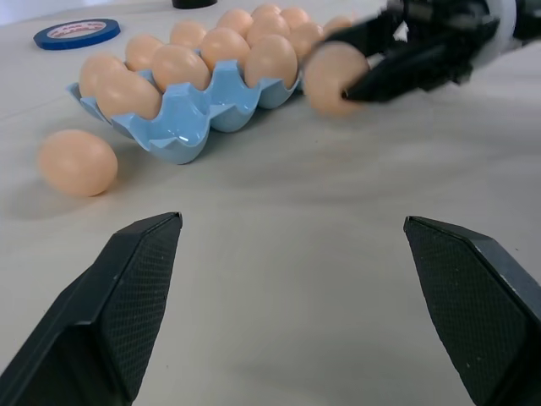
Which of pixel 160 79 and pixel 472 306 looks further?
pixel 160 79

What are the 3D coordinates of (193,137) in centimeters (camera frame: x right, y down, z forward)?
(-5.3, -4.7, 23.1)

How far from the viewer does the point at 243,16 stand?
0.315 meters

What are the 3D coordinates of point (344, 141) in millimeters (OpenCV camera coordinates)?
(55, -47, 248)

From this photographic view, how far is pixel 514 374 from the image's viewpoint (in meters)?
0.060

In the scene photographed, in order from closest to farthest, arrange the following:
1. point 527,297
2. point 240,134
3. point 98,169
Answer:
point 527,297, point 98,169, point 240,134

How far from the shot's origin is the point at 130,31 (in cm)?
53.0

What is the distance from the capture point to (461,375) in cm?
7.3

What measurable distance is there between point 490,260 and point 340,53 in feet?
0.587

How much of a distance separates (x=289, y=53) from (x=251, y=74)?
34 mm

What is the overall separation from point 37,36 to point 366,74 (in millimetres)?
532

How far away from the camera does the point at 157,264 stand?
0.081 metres

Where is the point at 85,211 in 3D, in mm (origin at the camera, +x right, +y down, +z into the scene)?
(-116, 4, 209)

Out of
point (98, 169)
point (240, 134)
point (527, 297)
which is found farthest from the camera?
point (240, 134)

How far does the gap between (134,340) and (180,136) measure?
0.595 ft

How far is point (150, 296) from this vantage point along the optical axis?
0.076m

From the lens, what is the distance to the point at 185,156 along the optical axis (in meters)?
0.222

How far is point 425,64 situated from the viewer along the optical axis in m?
0.189

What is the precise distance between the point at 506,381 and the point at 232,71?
0.822ft

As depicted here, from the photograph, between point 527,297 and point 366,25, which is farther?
point 366,25

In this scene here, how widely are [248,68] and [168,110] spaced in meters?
0.077

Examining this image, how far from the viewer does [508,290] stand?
62 millimetres

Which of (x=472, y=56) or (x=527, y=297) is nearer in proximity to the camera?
(x=527, y=297)
